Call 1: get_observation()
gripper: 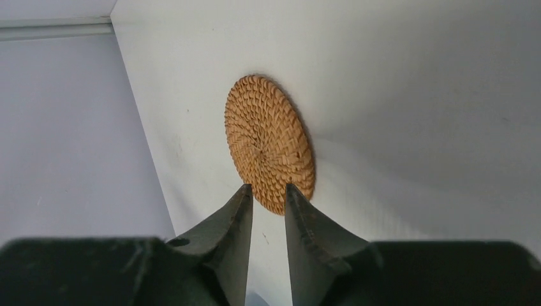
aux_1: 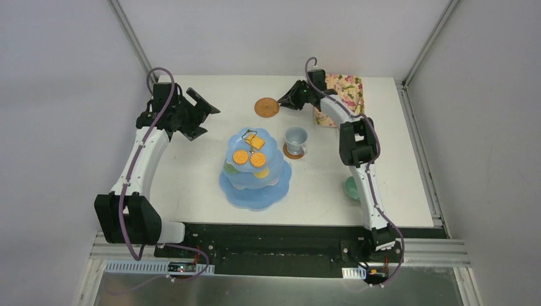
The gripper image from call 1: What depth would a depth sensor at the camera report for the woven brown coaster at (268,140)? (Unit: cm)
Looks like 19.3 cm.
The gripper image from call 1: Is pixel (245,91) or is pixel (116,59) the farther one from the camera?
Pixel (116,59) is the more distant one.
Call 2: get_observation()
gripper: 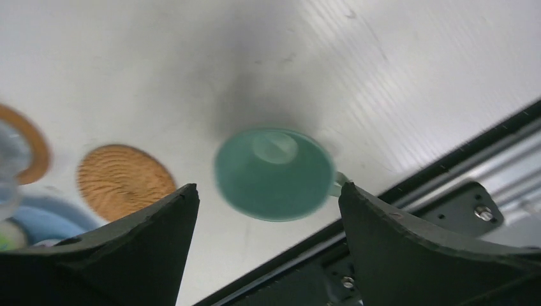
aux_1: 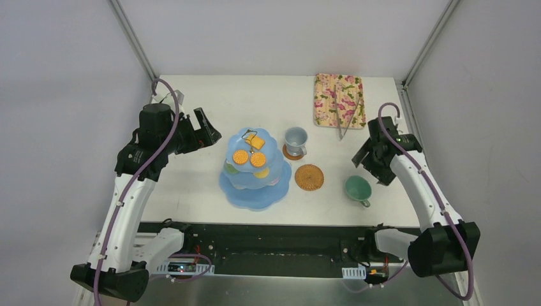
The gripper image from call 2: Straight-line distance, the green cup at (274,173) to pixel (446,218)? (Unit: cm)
Around 19.5 cm.
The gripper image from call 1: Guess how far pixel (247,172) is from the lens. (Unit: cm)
Close to 23.6 cm.
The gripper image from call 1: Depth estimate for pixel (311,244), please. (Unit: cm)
I'd say 6.9 cm.
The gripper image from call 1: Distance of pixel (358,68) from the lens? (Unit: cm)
Estimated at 12.1 cm.
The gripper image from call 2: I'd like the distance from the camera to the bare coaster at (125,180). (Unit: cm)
29.3 cm from the camera.
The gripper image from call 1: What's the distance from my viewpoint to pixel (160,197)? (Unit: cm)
The camera is 71.0 cm from pixel (160,197).
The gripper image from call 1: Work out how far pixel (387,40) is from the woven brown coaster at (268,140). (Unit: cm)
Close to 10.4 cm.
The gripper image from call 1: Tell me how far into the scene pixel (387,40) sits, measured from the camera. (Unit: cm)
Depth: 10.7 cm.
